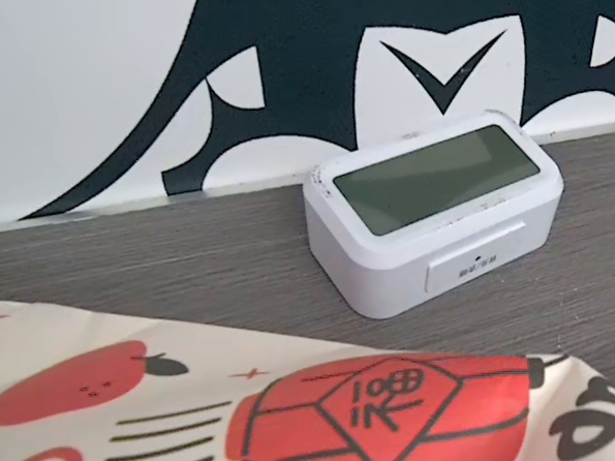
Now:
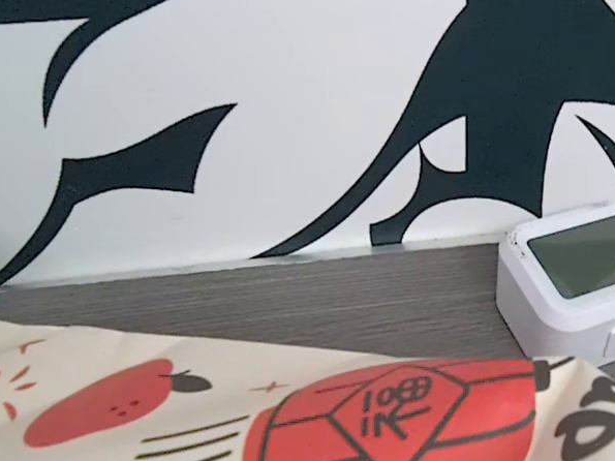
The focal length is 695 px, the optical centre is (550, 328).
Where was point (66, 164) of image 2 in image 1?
out of view
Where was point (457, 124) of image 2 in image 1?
[247, 55]
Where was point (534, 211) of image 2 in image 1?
[348, 146]
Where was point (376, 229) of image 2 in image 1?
[170, 177]
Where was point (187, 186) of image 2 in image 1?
out of view
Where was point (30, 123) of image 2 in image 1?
out of view
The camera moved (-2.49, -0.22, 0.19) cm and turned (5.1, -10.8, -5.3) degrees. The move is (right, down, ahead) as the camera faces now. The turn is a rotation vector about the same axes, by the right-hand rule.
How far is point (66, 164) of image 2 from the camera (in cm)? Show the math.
Same point in image 1: out of view, so can't triangulate
Depth by eye: about 38.4 cm
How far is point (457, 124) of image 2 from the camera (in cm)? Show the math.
Same point in image 1: (247, 55)
Lens distortion: small, but non-square pixels can throw off triangulation
Depth by eye: about 43.6 cm
